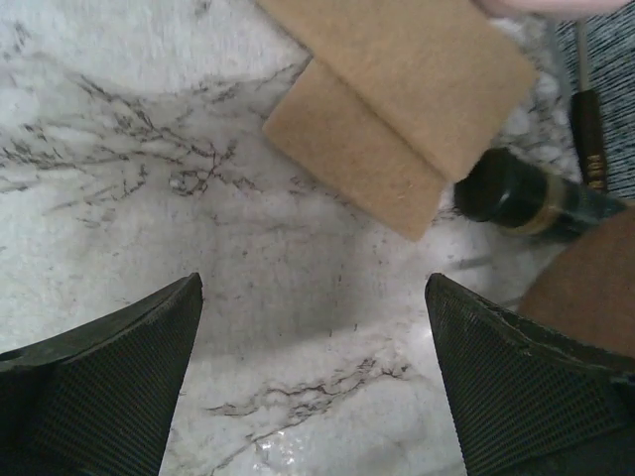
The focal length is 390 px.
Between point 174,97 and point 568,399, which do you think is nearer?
point 568,399

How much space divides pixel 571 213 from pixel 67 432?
0.767ft

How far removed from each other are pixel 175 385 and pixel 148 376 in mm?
22

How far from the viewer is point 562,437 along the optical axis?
0.067m

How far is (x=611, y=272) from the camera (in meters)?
0.141

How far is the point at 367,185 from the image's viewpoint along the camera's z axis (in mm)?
205

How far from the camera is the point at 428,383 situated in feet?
0.671

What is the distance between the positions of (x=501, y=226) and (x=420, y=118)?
8.4 centimetres

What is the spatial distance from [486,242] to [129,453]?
20.5cm

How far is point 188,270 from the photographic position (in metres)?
0.176

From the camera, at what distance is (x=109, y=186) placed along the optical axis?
17.1 cm

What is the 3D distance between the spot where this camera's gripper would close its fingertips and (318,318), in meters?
0.048

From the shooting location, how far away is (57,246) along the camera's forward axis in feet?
0.530

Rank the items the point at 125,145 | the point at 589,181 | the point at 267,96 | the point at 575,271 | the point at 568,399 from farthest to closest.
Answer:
1. the point at 589,181
2. the point at 267,96
3. the point at 125,145
4. the point at 575,271
5. the point at 568,399

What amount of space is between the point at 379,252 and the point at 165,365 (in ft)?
0.410

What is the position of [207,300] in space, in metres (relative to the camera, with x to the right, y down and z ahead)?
(-0.051, 0.028, 0.177)

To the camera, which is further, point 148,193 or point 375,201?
point 375,201

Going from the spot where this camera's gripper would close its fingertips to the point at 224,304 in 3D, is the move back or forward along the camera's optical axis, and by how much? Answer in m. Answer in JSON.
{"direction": "forward", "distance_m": 0.030}

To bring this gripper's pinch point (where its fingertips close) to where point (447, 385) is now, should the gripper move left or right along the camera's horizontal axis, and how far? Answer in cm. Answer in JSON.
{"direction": "right", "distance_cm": 4.7}

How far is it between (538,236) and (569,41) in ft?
0.535

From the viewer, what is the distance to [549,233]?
0.219 m

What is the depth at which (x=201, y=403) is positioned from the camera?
0.170 meters

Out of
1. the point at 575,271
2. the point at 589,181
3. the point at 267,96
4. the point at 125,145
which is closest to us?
the point at 575,271

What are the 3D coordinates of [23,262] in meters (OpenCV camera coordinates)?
(-0.121, 0.009, 0.157)

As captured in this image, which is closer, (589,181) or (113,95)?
(113,95)

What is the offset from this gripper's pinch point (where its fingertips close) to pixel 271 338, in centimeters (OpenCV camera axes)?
(-1.7, 2.8, 3.4)

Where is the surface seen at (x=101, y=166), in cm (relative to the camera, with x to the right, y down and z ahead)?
(-9.7, -3.3, 17.2)
